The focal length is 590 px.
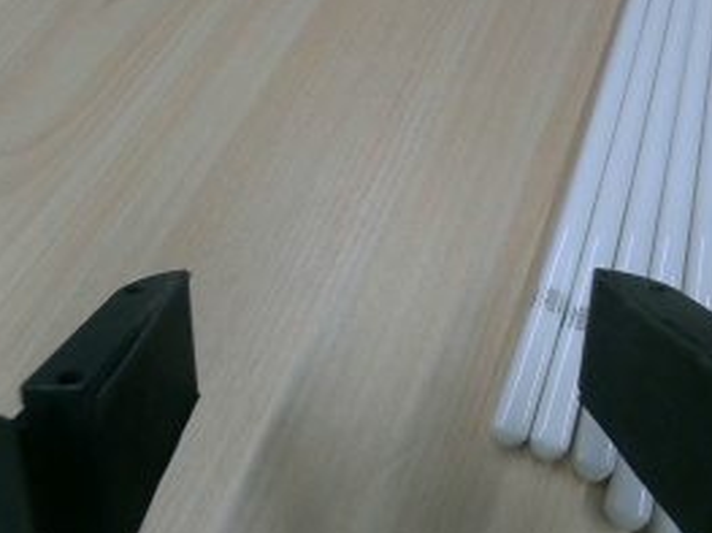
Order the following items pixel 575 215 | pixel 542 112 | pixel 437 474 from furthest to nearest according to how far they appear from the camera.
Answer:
pixel 542 112
pixel 575 215
pixel 437 474

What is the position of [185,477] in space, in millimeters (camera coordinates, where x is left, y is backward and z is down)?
(37, -127, 46)

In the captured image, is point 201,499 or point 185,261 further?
point 185,261

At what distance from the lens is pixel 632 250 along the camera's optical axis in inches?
5.36

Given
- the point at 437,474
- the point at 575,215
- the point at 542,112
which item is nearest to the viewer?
the point at 437,474

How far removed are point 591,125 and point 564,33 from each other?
0.130ft

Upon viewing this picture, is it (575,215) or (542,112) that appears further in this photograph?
(542,112)

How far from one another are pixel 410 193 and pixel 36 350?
0.338 ft

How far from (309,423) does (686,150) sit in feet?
0.374

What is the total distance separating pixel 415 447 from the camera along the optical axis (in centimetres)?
12.7

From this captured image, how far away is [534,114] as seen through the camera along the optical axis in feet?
0.544

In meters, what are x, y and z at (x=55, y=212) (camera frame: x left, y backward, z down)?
(0.085, -0.163, -0.015)

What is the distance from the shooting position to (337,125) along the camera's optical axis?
0.170 m

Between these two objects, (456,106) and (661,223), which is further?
(456,106)

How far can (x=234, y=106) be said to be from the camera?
6.96 inches

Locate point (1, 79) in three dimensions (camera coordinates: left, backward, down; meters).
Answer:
(0.117, -0.191, -0.062)

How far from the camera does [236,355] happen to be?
0.139 meters

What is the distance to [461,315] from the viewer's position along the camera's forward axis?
14.0 centimetres

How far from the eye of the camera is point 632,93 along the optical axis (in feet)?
0.521

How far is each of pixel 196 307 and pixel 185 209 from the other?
30mm

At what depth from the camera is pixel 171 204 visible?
0.530ft

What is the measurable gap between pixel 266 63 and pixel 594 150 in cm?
10.1

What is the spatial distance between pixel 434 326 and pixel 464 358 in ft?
0.034
